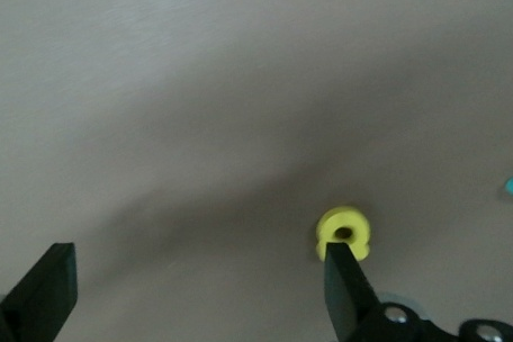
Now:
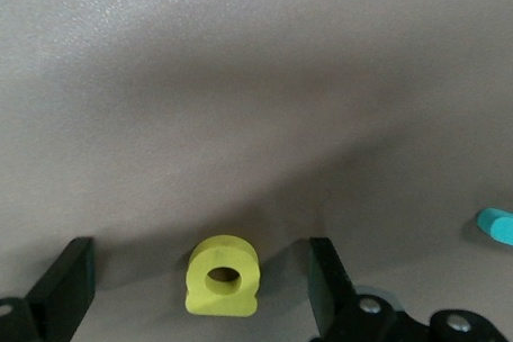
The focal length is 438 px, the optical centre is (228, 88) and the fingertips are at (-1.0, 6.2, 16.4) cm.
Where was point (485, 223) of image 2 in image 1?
[511, 187]
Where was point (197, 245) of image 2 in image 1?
[324, 215]
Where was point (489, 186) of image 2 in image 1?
[511, 161]
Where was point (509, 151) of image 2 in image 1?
out of view
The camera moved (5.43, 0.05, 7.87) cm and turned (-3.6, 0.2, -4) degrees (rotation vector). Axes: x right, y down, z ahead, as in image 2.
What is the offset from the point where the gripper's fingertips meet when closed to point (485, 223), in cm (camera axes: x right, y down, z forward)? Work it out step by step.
Match in image 1: (511, 187)
Lens distortion: small
Corrected for the turn = (511, 187) rotated by (3.6, -0.2, 4) degrees = (499, 177)
Parallax in y = 177 - 223 = -46 px
Pixels from centre = 177 - 88 = 89 px
Depth = (focal length * move down - pixels from centre * move ahead) / parallax = (438 * 0.05 - 89 * 7.87) / (-46) = (21.9 - 700.43) / (-46) = -678.53 / (-46) = 14.8 cm
Right of the camera = (x - centre x) * depth / focal length = (485 - 228) * 14.8 / 438 = 8.7 cm
Down from the camera = (y - centre y) * depth / focal length = (223 - 88) * 14.8 / 438 = 4.6 cm
From the fingertips = (right, down, depth) - fingertips = (8.7, 4.6, 14.8) - (-1.0, 6.2, 16.4) = (9.7, -1.6, -1.6) cm
Between the fingers? no
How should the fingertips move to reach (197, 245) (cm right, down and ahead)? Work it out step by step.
Match in image 1: (324, 215)
Lens distortion: small
Corrected for the turn = (324, 215) rotated by (3.6, -0.2, 4) degrees = (313, 192)
Parallax in x = 313 - 197 = 116 px
Pixels from centre = 313 - 228 = 85 px
Depth = (focal length * move right - pixels from centre * move ahead) / parallax = (438 * 5.43 - 85 * 7.87) / 116 = (2378.34 - 668.95) / 116 = 1709.39 / 116 = 14.7 cm
Right of the camera = (x - centre x) * depth / focal length = (197 - 228) * 14.7 / 438 = -1.0 cm
Down from the camera = (y - centre y) * depth / focal length = (245 - 88) * 14.7 / 438 = 5.3 cm
From the fingertips = (right, down, depth) - fingertips = (-1.0, 5.3, 14.7) - (-1.0, 6.2, 16.4) = (0.0, -0.9, -1.7) cm
Between the fingers? maybe
